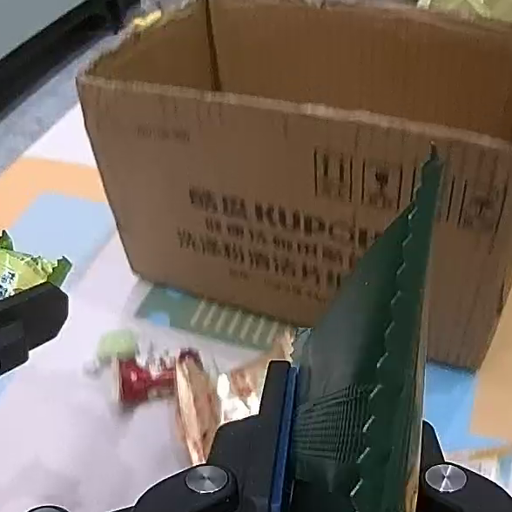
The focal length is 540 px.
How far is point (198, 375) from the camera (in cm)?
25.7
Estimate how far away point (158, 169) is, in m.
0.266
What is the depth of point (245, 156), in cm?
23.8
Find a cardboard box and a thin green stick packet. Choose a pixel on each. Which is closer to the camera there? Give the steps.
Cardboard box: at (259, 131), depth ~ 22.6 cm
Thin green stick packet: at (360, 363), depth ~ 7.8 cm
Depths: 7.8 < 22.6
Answer: thin green stick packet
